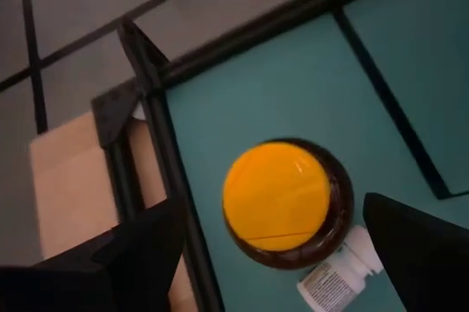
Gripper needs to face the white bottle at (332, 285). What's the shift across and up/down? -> right: 5 centimeters, down: 10 centimeters
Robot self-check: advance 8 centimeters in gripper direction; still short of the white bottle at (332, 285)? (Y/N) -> N
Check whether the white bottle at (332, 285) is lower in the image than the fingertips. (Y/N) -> Y
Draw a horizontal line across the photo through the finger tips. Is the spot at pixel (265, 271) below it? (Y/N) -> Y
